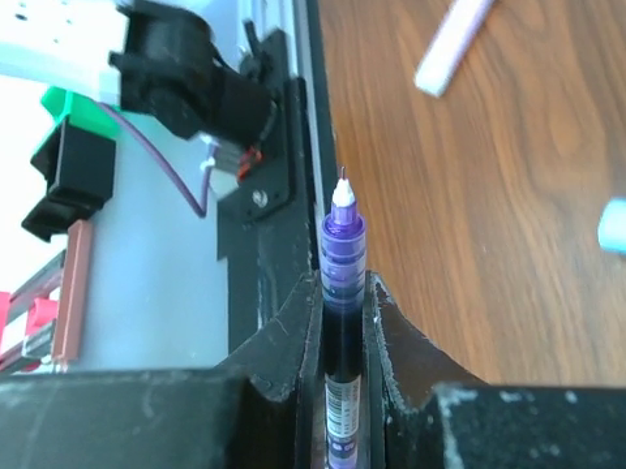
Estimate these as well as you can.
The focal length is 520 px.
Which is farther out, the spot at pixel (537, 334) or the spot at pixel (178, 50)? the spot at pixel (178, 50)
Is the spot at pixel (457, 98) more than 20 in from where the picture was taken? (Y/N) N
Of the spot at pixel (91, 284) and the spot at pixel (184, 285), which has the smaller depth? the spot at pixel (184, 285)
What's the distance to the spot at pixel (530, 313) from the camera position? around 10.5 in
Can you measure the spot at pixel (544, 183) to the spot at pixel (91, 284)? around 25.5 in
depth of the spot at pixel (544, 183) around 10.9 in
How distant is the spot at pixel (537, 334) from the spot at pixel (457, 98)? around 6.5 in
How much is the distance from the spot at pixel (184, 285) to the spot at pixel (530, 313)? around 14.7 in
